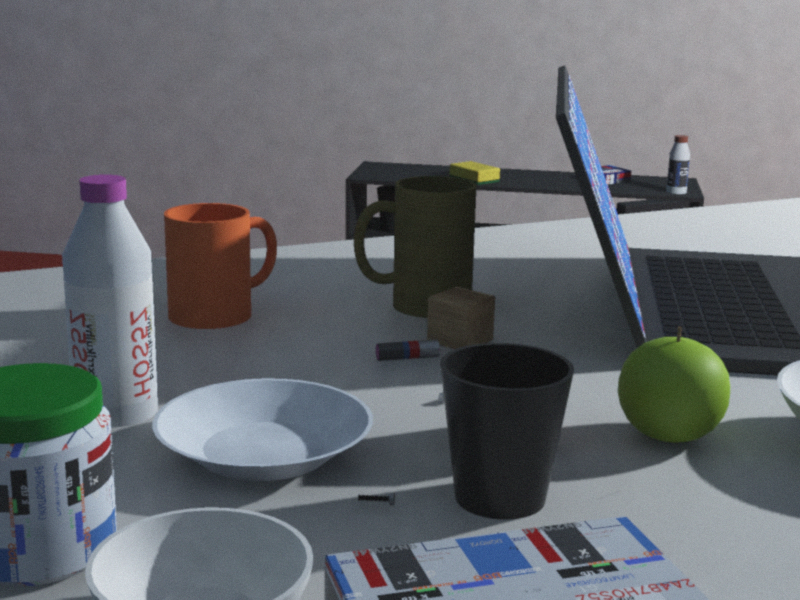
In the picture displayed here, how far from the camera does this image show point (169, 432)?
763mm

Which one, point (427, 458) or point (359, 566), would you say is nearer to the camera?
point (359, 566)

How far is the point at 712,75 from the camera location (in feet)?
13.42

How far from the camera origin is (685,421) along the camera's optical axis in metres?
0.78

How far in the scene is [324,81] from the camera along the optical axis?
14.135 ft

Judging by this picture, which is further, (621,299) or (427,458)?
(621,299)

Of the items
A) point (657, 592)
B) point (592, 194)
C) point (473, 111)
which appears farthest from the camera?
point (473, 111)

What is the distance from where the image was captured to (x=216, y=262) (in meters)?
1.00

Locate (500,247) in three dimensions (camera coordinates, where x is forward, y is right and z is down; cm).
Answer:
(128.9, 10.9, -5.7)

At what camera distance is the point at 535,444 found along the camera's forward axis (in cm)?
68.0

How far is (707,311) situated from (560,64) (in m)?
3.24

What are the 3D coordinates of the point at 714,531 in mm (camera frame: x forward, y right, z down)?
(690, 183, 135)

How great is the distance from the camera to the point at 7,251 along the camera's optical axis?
15.425 ft

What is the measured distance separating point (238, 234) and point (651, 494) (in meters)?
0.43

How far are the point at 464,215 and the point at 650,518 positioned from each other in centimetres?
39.9

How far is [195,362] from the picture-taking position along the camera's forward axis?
935mm

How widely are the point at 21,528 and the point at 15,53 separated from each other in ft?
13.74

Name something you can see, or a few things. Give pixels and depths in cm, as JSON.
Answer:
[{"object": "plate", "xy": [262, 427], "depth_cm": 80.8}, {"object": "mug", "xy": [212, 264], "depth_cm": 99.6}]
